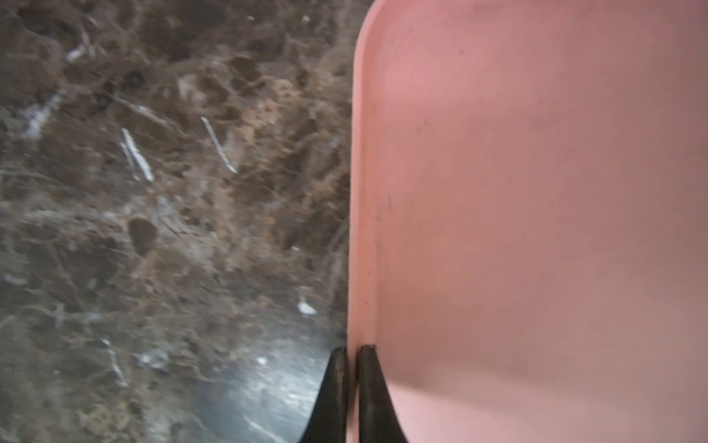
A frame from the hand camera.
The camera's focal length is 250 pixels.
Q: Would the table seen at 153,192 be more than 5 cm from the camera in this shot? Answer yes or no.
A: yes
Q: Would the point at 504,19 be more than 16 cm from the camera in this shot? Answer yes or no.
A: no
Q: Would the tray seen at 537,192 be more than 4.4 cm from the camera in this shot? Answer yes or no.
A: yes
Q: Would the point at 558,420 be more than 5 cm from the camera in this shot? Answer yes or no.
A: yes
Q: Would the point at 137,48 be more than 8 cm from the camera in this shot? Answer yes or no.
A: yes
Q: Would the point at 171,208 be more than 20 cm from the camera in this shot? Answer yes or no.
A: no
